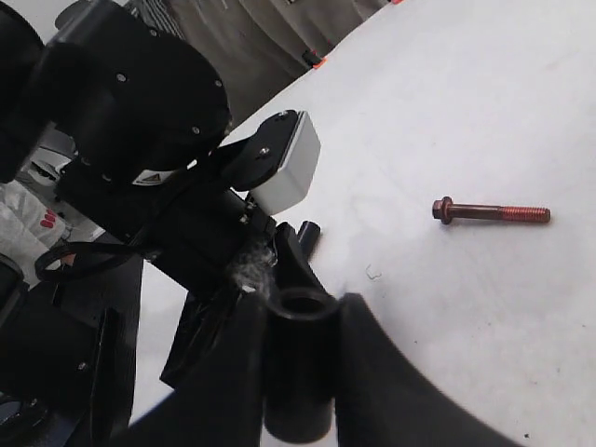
Input: Which one is closer up, pixel 473,393 or pixel 128,418? Answer in a sentence.
Output: Of pixel 473,393 and pixel 128,418, the lower depth value goes to pixel 473,393.
Input: Pixel 130,349 further away than the short black tubular sleeve near 301,363? Answer yes or no.
Output: Yes
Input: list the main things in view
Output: black robot hardware, copper-coloured bolt, short black cylinder, pale surface
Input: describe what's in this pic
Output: A tilted close-up of black robot hardware on the left over a pale surface, with a copper-coloured flange bolt lying on the right.
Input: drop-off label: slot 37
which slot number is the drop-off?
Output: slot 37
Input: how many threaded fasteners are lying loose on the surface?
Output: There is one.
Input: What distance separates pixel 473,393 from the short black tubular sleeve near 301,363? Answer in a sentence.
Output: Between pixel 473,393 and the short black tubular sleeve near 301,363, the distance is 18.6 cm.
